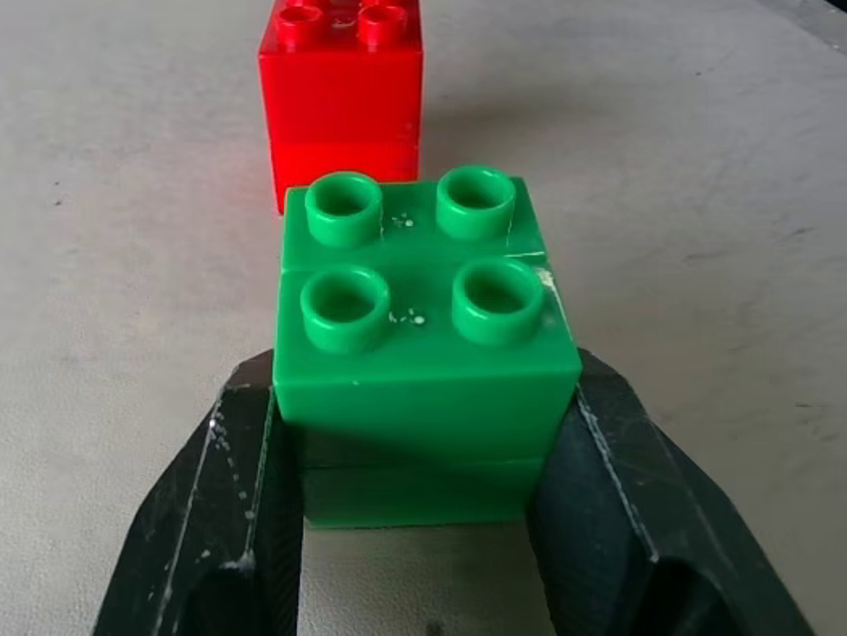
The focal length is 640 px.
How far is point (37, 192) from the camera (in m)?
0.153
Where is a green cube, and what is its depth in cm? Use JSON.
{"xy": [420, 349], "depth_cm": 7.1}
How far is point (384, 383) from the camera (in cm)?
6.9
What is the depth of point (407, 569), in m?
0.080
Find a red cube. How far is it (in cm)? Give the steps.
Location: (341, 71)
Edge pixels: (262, 97), (421, 84)
Span in pixels = √((421 - 262)² + (97 - 84)²) = 160 px
True span ≈ 3.0 cm
Depth = focal length × true span / span in pixels = 640 × 3.0 / 160 = 12.0 cm
